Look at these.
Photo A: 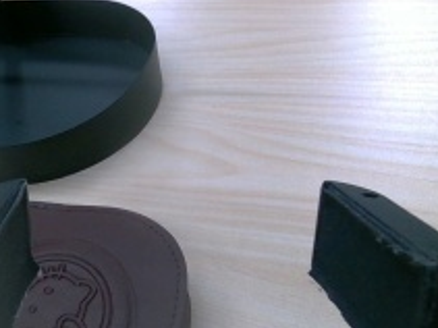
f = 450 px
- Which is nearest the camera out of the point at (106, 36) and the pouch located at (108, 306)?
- The pouch located at (108, 306)
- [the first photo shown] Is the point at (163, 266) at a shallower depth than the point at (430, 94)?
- Yes
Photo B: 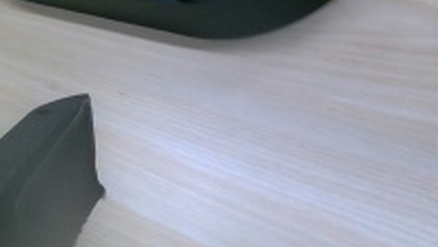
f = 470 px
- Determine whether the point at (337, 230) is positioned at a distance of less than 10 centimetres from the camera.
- No
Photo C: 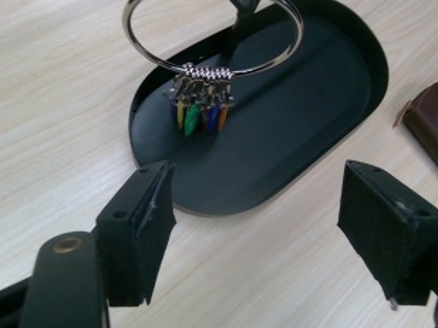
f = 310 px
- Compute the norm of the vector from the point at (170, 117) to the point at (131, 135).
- 4.2 centimetres
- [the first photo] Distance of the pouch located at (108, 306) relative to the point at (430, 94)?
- 20.5 centimetres
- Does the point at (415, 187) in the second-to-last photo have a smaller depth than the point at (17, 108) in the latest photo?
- Yes
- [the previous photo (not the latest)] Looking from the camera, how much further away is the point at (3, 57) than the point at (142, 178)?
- 7.9 centimetres
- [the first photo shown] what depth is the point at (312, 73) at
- 28.6 centimetres
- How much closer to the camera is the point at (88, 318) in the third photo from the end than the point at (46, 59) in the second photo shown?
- 13.8 centimetres
